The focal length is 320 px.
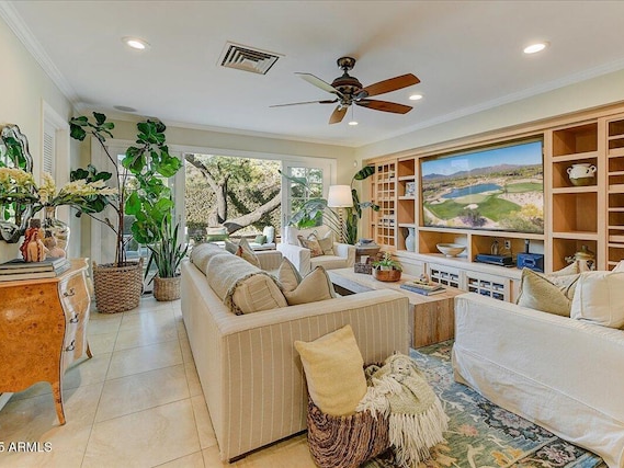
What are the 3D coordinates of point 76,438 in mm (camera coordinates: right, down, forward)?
(-1279, 1116, 1793)

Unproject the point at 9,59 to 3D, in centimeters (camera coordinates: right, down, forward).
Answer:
(-204, -118, 225)

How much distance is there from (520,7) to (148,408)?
3441 mm

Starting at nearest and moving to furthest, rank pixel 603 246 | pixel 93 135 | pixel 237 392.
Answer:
pixel 237 392 → pixel 603 246 → pixel 93 135

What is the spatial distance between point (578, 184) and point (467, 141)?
137cm

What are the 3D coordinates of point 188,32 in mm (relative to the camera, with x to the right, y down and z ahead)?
(-894, -1462, 2362)

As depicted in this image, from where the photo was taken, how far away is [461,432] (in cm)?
175

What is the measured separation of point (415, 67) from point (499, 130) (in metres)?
1.59

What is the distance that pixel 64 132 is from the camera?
145 inches

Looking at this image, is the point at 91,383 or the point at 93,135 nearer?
the point at 91,383

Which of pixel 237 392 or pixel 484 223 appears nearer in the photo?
pixel 237 392

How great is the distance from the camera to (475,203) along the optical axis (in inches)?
164

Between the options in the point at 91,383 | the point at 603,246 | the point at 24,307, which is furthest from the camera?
the point at 603,246

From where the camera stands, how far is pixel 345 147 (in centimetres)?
613

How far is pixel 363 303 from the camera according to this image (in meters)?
1.92

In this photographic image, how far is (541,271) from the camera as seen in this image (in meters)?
3.53

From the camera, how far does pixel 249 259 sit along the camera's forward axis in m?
2.93

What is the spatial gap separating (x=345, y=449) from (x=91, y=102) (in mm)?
4528

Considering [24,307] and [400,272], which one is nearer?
[24,307]

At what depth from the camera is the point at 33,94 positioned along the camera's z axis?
107 inches

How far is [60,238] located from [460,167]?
14.7 feet

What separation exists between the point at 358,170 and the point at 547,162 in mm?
3312

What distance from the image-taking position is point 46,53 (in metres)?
2.72
